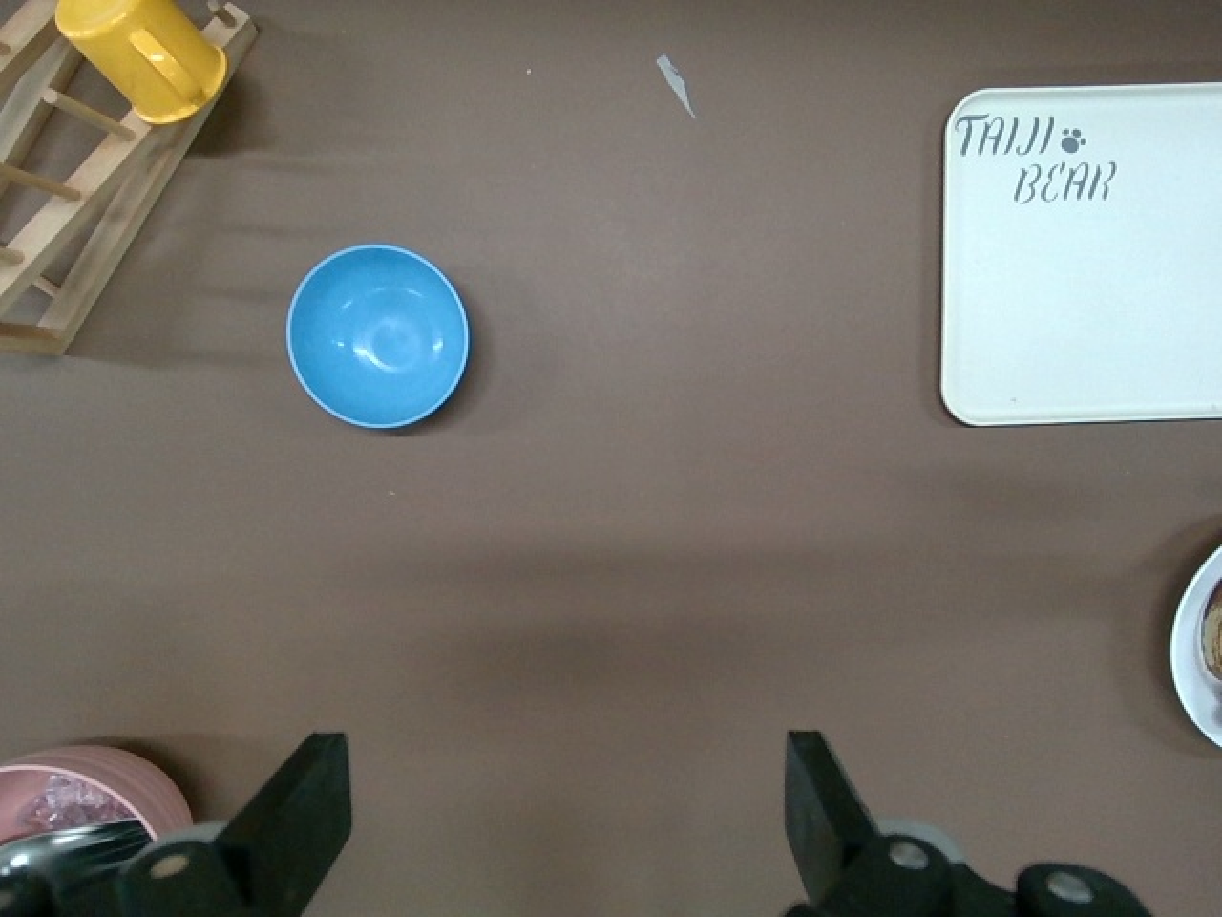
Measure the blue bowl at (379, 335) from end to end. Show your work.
Actual span: about 13.5 cm
Endpoints: (378, 245), (378, 426)
Span in pixels = 426 - 245 = 181 px
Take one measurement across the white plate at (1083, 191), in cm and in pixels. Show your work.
Actual span: about 26.5 cm
Endpoints: (1081, 88), (1081, 421)
Span in pixels = 421 - 88 = 333 px
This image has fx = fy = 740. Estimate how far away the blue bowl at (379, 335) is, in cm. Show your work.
Distance from the camera = focal length * actual span / span in pixels = 740 * 13.5 / 181 = 55.2 cm
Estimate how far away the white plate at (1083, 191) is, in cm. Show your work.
Distance from the camera = focal length * actual span / span in pixels = 740 * 26.5 / 333 = 58.9 cm
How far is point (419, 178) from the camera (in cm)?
58.0
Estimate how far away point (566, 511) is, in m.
0.61
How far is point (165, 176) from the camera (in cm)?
56.7
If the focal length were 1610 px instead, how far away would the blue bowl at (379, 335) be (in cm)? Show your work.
Distance from the camera = focal length * actual span / span in pixels = 1610 * 13.5 / 181 = 120.1 cm
